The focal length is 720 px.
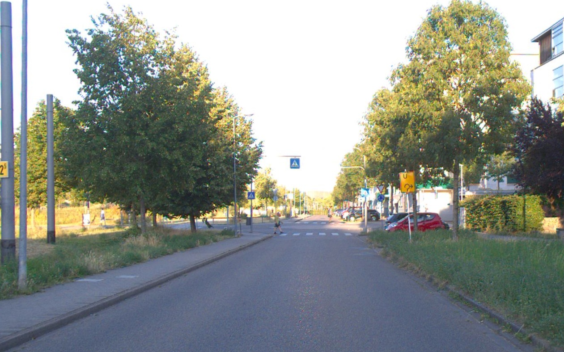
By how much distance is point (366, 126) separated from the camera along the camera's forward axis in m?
37.2

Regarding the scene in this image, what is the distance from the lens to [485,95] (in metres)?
23.5

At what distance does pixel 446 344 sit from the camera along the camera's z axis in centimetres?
836

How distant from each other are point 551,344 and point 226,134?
3766 centimetres

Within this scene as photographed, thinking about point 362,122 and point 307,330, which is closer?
point 307,330

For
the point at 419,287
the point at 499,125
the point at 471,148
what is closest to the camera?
the point at 419,287

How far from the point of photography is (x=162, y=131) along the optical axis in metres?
27.0

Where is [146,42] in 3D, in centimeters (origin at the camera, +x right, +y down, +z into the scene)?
(-502, -475, 2779)

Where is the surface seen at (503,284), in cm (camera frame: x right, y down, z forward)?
(337, 157, 1070)

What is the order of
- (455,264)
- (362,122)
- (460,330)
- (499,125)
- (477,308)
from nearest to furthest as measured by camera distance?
(460,330) → (477,308) → (455,264) → (499,125) → (362,122)

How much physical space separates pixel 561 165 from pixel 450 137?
16.4 meters

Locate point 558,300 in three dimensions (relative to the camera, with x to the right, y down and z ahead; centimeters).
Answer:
(340, 146, 858)

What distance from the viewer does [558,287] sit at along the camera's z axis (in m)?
8.70

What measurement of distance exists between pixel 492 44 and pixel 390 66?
408 cm

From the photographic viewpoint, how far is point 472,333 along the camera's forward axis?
9053 mm

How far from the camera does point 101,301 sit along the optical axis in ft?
41.0

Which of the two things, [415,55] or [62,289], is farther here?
[415,55]

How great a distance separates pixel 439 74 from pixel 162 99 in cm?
1023

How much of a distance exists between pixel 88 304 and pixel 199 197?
108 ft

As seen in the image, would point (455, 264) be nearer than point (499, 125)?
Yes

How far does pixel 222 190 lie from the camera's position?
44.3 m

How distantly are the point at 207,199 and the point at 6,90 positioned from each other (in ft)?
86.2

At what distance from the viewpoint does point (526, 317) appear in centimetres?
894
